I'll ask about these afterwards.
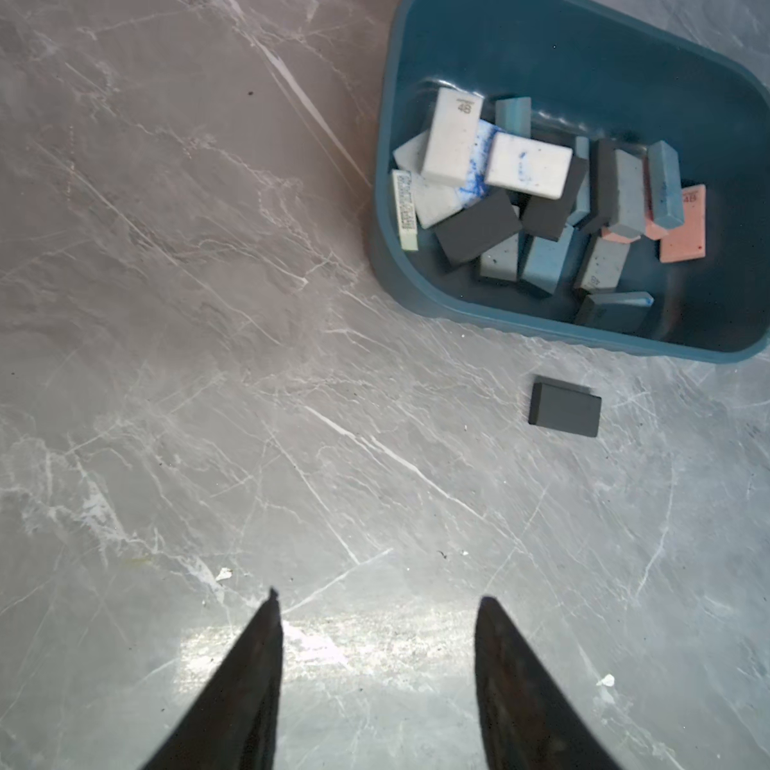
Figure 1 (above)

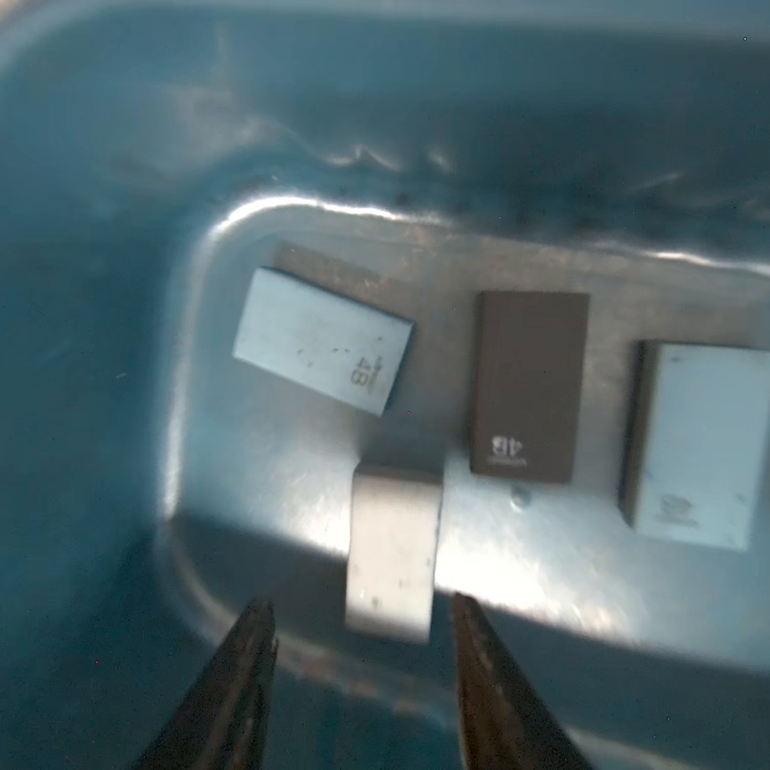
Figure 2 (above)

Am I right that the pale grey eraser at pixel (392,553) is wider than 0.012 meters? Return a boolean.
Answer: true
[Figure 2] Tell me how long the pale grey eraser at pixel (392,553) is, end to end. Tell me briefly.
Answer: Physically, the pale grey eraser at pixel (392,553) is about 0.047 meters in length.
